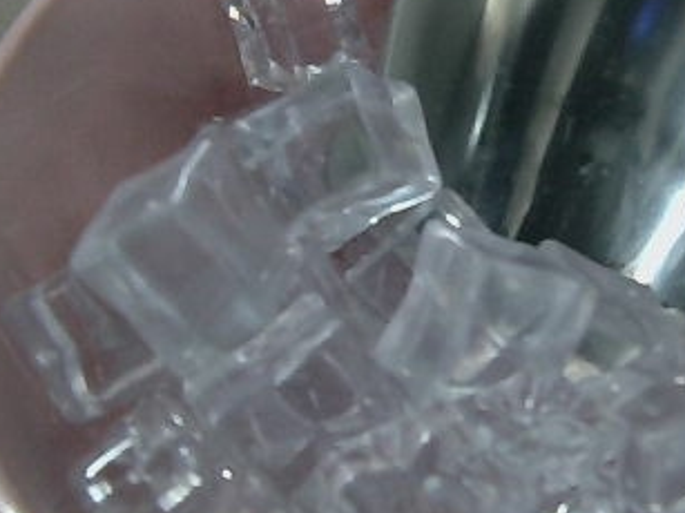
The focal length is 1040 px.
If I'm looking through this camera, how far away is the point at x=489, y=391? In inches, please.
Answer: Estimated at 5.2 inches.
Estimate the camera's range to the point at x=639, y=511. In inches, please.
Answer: Maybe 4.8 inches.
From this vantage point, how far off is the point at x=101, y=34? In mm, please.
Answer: The point at x=101, y=34 sits about 198 millimetres away.
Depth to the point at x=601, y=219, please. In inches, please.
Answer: Roughly 5.8 inches.
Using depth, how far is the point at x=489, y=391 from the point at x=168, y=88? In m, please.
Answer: Around 0.108 metres, point to point.
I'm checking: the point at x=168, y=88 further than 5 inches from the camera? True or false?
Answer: True.
